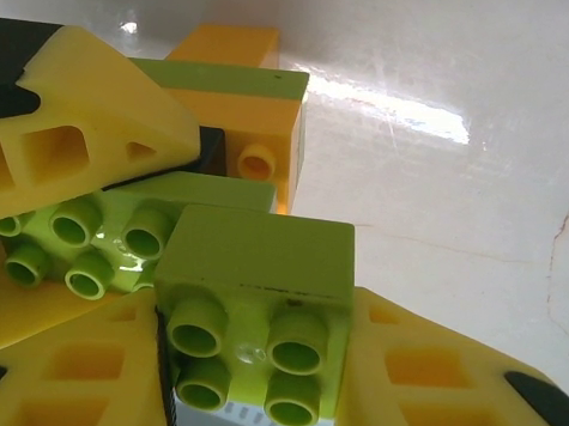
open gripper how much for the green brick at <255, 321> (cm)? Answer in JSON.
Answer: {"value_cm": 3.1}
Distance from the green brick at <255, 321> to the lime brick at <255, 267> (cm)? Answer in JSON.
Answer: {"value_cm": 0.9}
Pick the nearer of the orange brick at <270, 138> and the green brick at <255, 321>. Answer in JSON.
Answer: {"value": "green brick"}
